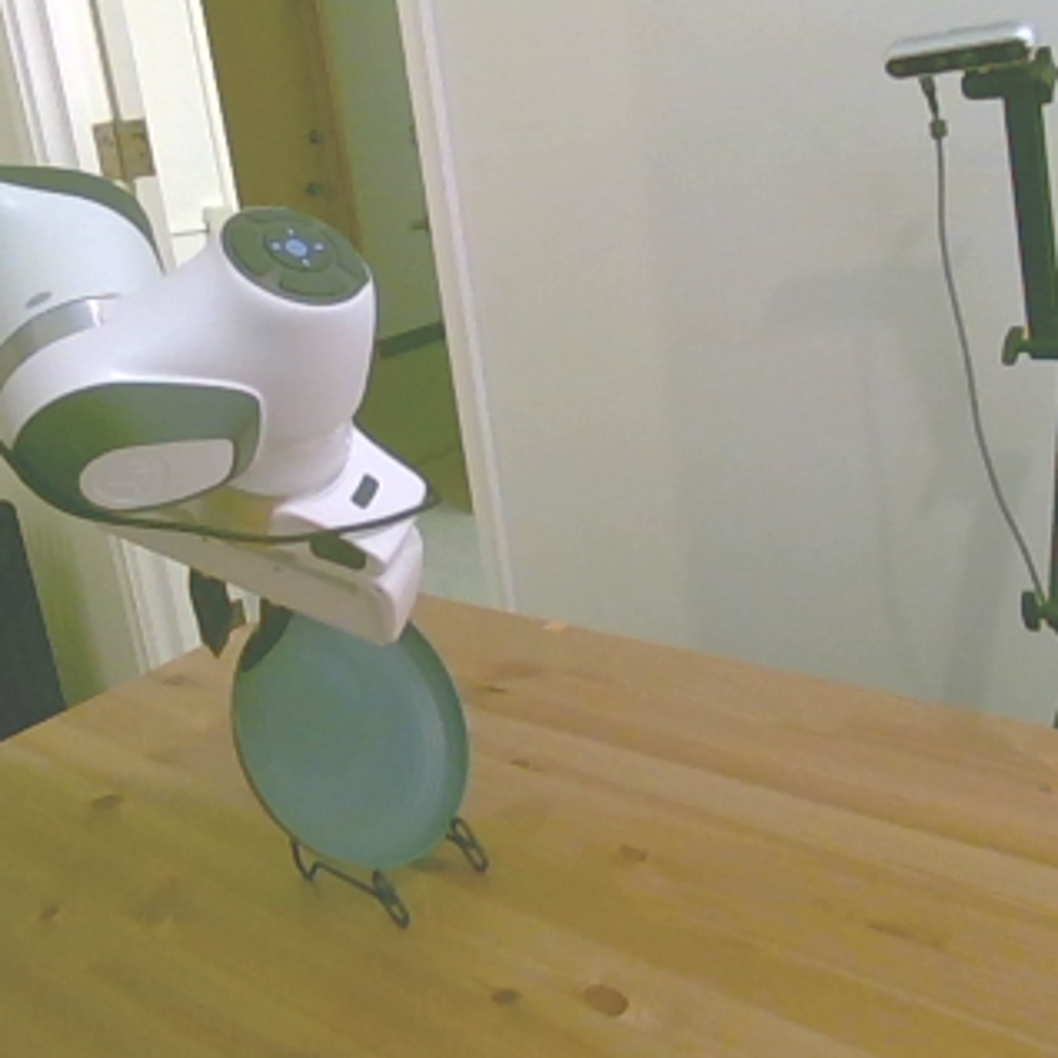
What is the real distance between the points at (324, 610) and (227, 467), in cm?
17.1
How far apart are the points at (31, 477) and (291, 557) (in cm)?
18.6
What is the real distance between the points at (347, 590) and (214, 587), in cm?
10.0
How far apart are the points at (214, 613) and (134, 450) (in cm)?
25.6
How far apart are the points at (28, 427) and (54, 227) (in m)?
0.105
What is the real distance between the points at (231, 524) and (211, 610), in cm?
14.1
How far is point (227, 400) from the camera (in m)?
0.593
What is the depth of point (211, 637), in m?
0.829
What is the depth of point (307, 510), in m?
0.683
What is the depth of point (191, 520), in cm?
74.5
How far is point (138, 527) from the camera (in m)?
0.760
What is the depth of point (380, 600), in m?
0.728
